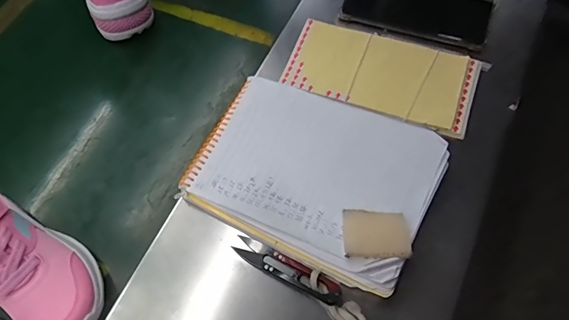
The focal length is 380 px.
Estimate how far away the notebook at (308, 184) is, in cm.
36.3
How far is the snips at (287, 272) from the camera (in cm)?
33.7
